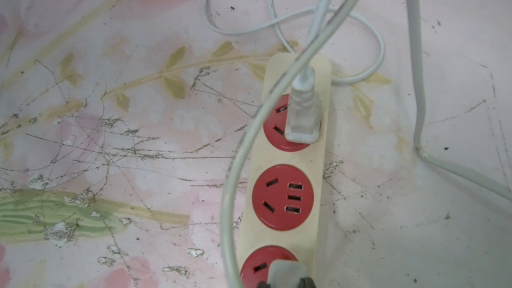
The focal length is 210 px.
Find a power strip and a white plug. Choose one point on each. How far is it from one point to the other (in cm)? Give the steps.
Power strip: at (299, 239), depth ≈ 12.4 cm
White plug: at (303, 103), depth ≈ 10.0 cm
Difference in the image plane ≈ 6.6 cm
Depth difference = 12.4 − 10.0 = 2.4 cm
Distance = √(difference in the image plane² + depth difference²) = √(6.6² + 2.4²) = 7.0 cm
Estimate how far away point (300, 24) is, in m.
0.189
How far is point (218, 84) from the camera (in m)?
0.185
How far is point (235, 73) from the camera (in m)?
0.185
